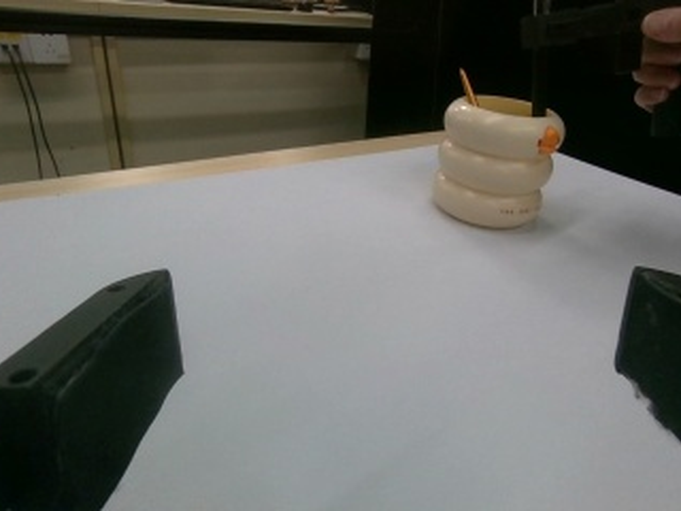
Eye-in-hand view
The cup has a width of 10 cm.
